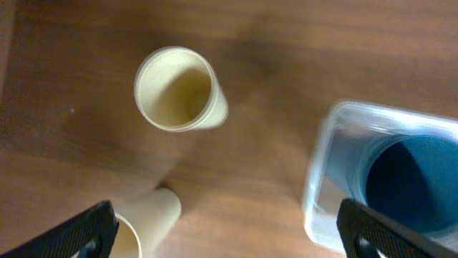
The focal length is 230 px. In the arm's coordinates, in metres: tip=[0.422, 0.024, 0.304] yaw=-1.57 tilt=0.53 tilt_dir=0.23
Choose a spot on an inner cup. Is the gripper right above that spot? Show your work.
Inner cup: pixel (412, 178)
Spot straight below the gripper: (253, 160)
Gap right in the picture: about 0.172 m
Gap up in the picture: about -0.008 m
Picture right, in the arm's axes = (cos(yaw), sin(yaw)) = (cos(-1.57), sin(-1.57)) = (0.001, -1.000)
Picture up, in the arm's axes = (-sin(yaw), cos(yaw)) = (1.000, 0.001)
Move = gap right * picture right + gap up * picture up = 0.172 * (0.001, -1.000) + (-0.008) * (1.000, 0.001) = (-0.008, -0.172) m
Target = tip + move = (0.422, 0.024) + (-0.008, -0.172) = (0.414, -0.148) m
Length of the move = sqrt((-0.008)^2 + (-0.172)^2) = 0.172 m
Lined up (within 0.02 m)? 0.172 >= 0.02, so no
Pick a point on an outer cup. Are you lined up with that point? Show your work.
Outer cup: pixel (180, 99)
Spot straight below the gripper: (253, 160)
Gap right in the picture: about -0.117 m
Gap up in the picture: about 0.099 m
Picture right, in the arm's axes = (cos(yaw), sin(yaw)) = (cos(-1.57), sin(-1.57)) = (0.001, -1.000)
Picture up, in the arm's axes = (-sin(yaw), cos(yaw)) = (1.000, 0.001)
Move = gap right * picture right + gap up * picture up = -0.117 * (0.001, -1.000) + 0.099 * (1.000, 0.001) = (0.099, 0.117) m
Target = tip + move = (0.422, 0.024) + (0.099, 0.117) = (0.521, 0.141) m
Length of the move = sqrt(0.099^2 + 0.117^2) = 0.153 m
Lined up (within 0.02 m)? 0.153 >= 0.02, so no
